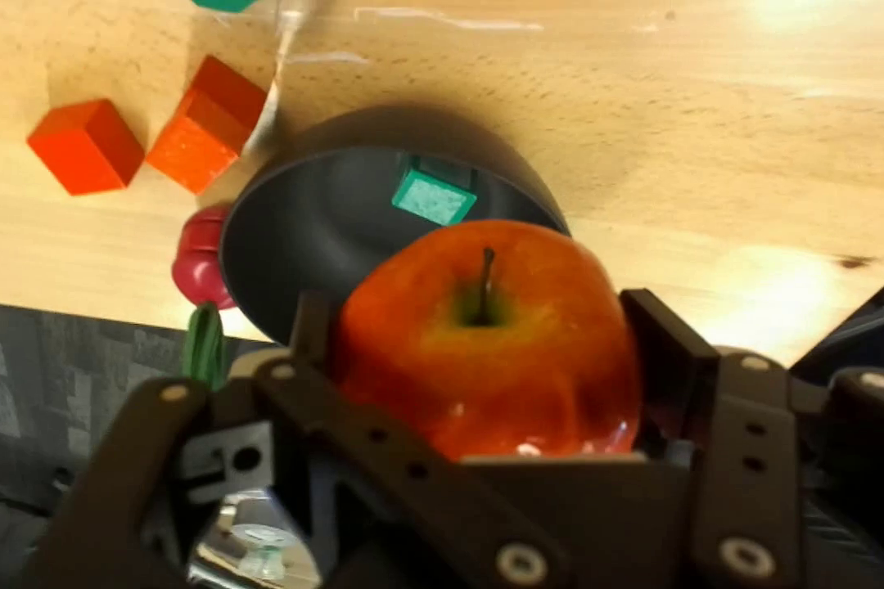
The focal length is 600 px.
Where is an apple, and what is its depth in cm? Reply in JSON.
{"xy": [495, 361], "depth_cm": 12.4}
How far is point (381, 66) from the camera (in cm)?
26.9
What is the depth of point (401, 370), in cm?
12.8
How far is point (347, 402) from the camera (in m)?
0.099
